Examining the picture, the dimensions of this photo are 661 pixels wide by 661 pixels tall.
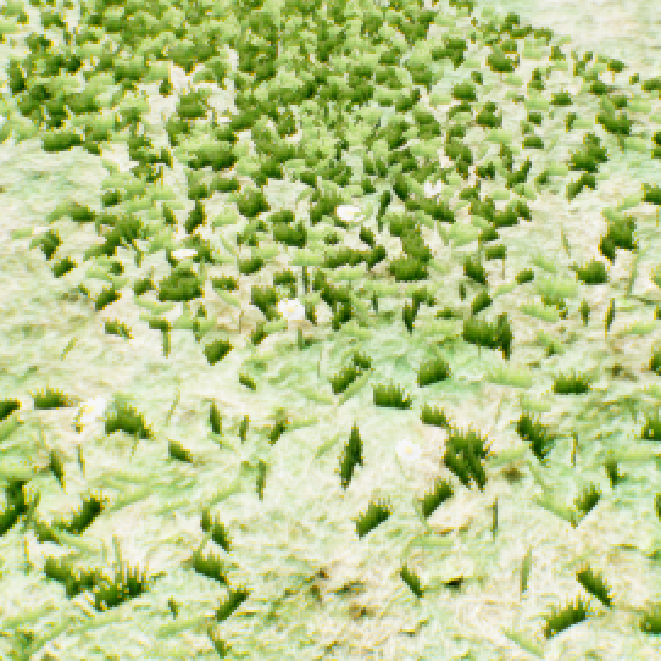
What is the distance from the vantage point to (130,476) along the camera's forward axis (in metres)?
1.96

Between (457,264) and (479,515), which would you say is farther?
(457,264)

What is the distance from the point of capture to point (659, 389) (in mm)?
2057

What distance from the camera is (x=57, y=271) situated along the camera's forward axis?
2507mm

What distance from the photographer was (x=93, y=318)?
239 centimetres

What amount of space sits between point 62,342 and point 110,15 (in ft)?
7.52

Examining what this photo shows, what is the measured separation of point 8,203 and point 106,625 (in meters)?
1.62

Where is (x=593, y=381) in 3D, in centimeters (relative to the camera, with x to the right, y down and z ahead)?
(72, 13, 215)

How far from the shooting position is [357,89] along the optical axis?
326 centimetres

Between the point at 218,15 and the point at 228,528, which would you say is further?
the point at 218,15

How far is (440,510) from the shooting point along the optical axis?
6.29ft

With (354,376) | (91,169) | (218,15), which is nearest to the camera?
(354,376)

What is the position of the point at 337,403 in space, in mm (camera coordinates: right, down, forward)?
(24, 171, 2101)

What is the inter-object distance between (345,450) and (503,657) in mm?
533

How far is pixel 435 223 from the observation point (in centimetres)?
265

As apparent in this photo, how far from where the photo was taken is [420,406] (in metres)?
2.06

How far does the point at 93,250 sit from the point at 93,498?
3.12 feet

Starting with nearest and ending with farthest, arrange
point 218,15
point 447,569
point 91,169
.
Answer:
point 447,569 < point 91,169 < point 218,15

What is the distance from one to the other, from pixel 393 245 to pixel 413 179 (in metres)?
0.29

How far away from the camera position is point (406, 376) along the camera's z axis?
2194 mm

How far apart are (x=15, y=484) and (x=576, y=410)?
1.38 meters

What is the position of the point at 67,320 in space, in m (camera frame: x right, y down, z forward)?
(-0.77, -0.05, 2.38)

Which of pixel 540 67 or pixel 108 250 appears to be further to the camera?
pixel 540 67
